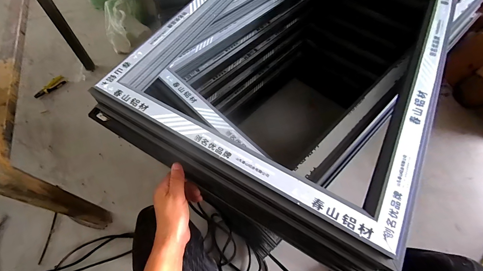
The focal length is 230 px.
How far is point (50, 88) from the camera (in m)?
1.33
